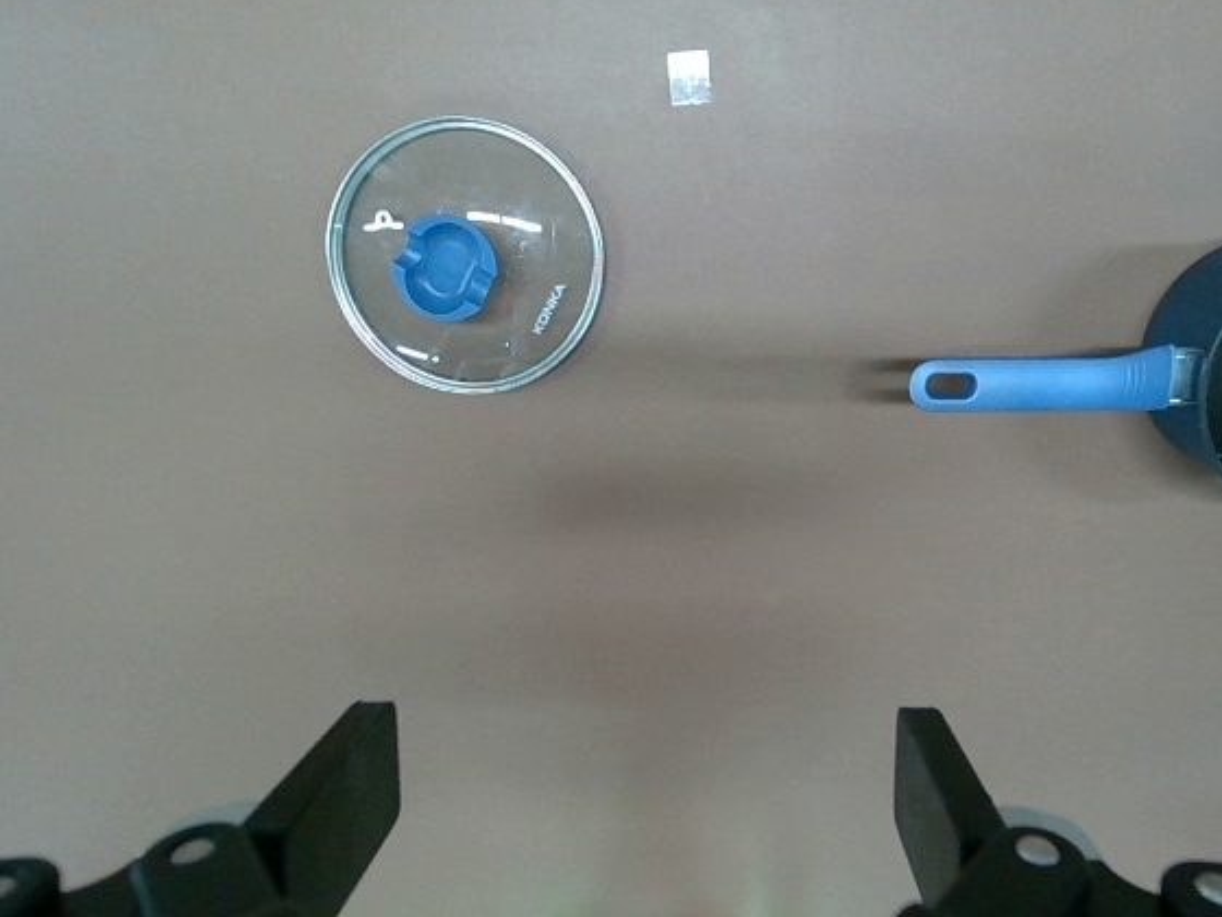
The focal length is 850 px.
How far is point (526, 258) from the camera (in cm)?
52.9
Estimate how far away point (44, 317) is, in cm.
53.9
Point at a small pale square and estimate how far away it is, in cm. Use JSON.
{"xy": [692, 77], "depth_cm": 50.8}
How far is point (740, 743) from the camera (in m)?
0.627
